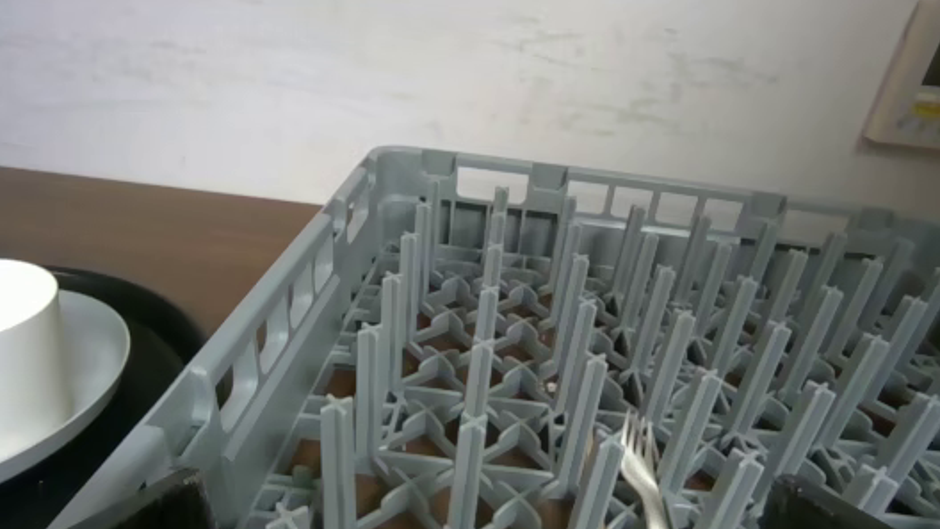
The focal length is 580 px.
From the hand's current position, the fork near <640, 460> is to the right.
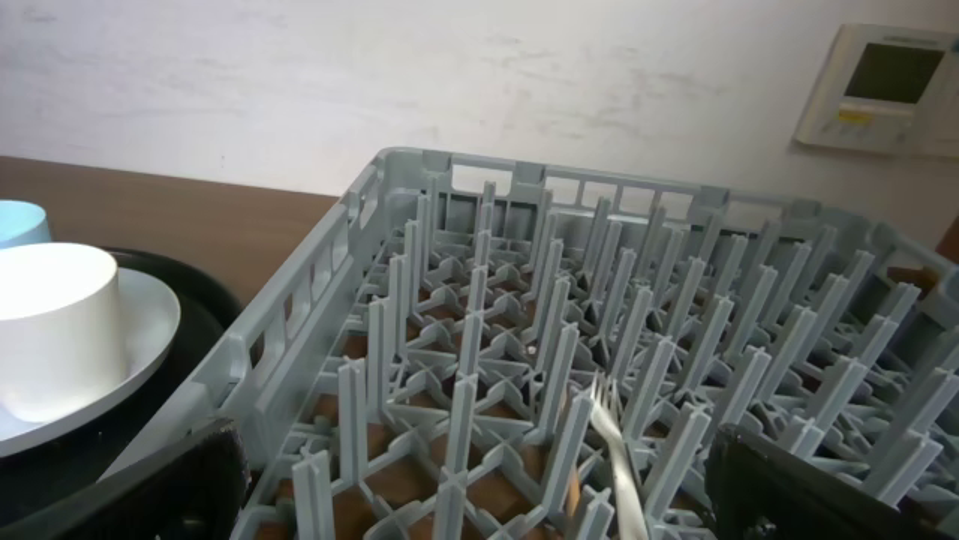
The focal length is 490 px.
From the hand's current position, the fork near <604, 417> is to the right.
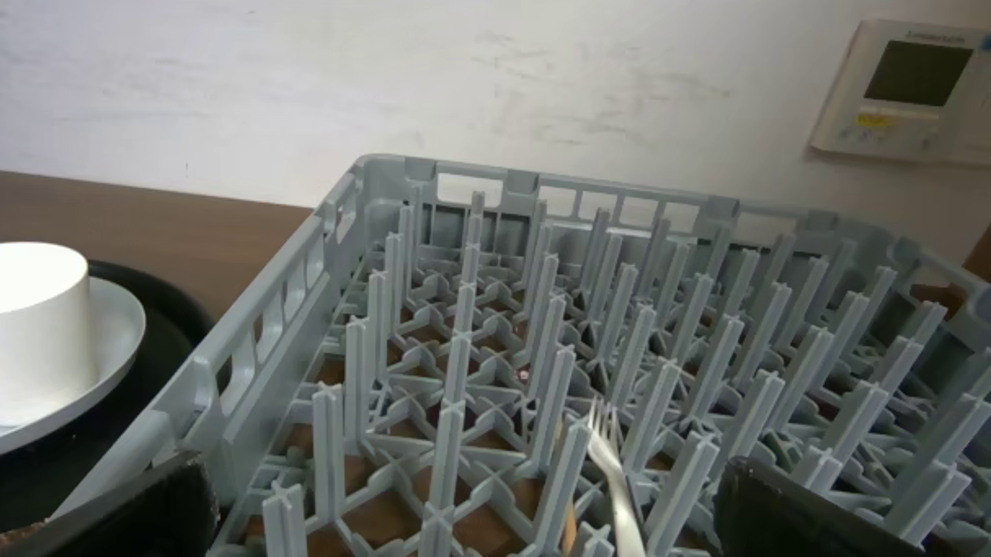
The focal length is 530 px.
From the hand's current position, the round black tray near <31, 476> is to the left.
